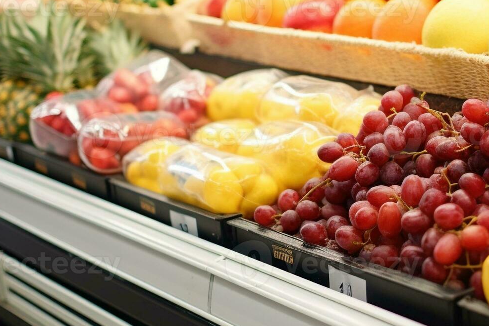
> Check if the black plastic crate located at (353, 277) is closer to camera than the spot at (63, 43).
Yes
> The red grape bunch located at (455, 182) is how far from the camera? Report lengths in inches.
34.3 in
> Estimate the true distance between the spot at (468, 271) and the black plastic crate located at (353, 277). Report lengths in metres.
0.109 m
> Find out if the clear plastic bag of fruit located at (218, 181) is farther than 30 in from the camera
Yes
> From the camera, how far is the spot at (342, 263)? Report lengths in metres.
0.884 m
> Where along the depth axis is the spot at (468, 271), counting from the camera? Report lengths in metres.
0.836 m
